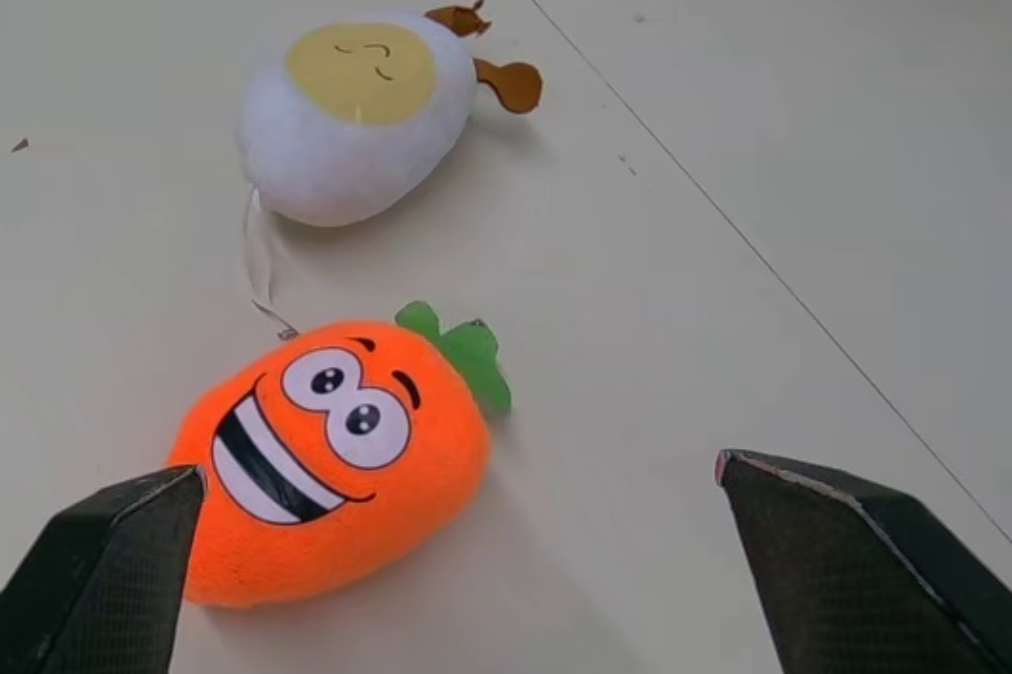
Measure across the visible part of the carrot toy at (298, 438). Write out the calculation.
Physical span ≈ 6.0 cm
Endpoints: (259, 359), (367, 574)
Apparent span = √((367 − 259)² + (574 − 359)²) = 241 px
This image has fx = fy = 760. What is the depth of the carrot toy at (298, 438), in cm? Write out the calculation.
Distance from the camera = focal length × physical span ÷ apparent span = 760 × 6.0 ÷ 241 = 18.9 cm
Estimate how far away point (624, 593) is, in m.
0.23
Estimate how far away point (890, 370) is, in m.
0.30
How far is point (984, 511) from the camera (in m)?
0.28
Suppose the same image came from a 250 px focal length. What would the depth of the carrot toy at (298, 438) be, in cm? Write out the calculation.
Distance from the camera = focal length × physical span ÷ apparent span = 250 × 6.0 ÷ 241 = 6.2 cm
